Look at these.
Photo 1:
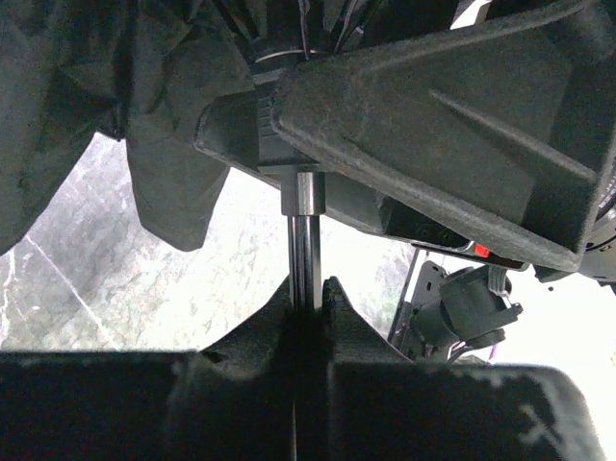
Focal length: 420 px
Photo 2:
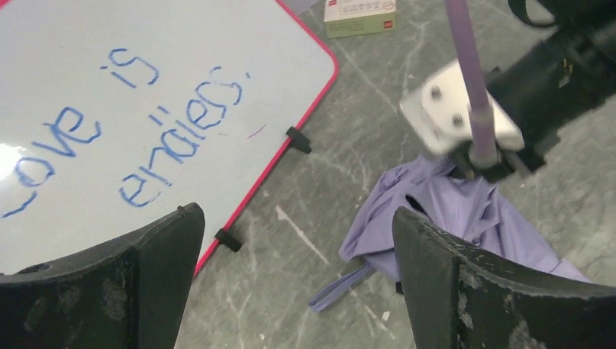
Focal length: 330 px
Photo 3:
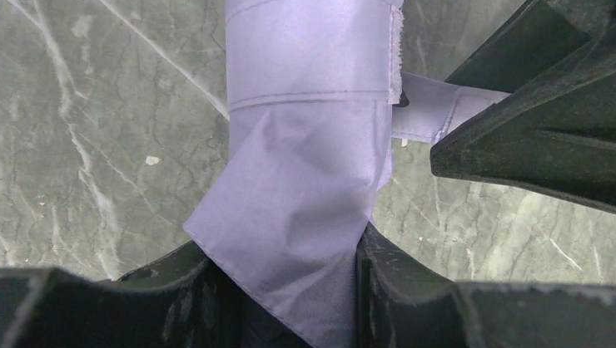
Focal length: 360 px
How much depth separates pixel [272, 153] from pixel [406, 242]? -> 0.077m
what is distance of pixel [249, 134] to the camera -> 0.102m
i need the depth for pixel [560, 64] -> 0.093m
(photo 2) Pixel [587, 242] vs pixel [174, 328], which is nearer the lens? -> Pixel [174, 328]
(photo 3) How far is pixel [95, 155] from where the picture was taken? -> 0.138m
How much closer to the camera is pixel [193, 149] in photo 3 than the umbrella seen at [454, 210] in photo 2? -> 0.137m
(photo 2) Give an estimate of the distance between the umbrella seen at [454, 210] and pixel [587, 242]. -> 0.148m
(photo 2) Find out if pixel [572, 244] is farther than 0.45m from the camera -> Nope
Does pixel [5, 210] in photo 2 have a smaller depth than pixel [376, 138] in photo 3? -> Nope
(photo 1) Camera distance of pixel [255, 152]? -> 0.116m
